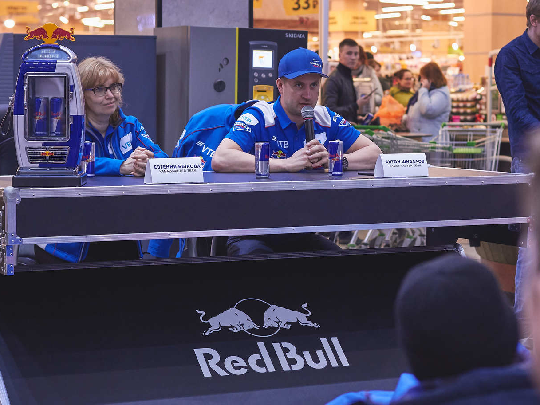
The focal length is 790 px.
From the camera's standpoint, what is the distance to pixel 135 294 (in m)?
3.06

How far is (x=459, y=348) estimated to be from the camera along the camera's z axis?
1.14 meters

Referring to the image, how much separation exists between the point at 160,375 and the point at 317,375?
59cm

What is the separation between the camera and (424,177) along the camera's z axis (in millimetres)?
3134

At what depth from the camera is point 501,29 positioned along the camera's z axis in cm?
1606

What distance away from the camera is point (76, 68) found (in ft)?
9.58

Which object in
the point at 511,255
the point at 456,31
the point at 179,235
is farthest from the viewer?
the point at 456,31

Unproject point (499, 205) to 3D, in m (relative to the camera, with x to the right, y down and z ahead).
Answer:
(0.93, 0.01, 3.18)

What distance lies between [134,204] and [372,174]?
105 centimetres

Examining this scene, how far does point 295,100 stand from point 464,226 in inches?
39.2

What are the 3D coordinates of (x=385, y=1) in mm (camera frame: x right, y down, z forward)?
(3087, -5381, 21005)

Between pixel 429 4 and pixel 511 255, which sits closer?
pixel 511 255

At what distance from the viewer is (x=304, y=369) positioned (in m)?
3.03

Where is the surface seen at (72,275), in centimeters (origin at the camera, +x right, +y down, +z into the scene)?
(-75, 28, 306)

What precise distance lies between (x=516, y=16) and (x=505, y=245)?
40.9 feet

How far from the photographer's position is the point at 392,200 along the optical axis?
9.84ft

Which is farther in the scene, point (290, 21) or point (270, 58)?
point (290, 21)

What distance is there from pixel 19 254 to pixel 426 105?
559 centimetres

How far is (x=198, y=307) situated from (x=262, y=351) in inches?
11.7

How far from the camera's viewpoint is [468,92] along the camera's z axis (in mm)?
13769

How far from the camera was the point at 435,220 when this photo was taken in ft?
10.1

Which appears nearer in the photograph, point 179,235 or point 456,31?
point 179,235

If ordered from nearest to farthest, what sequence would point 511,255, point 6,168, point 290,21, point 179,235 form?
point 179,235
point 6,168
point 511,255
point 290,21
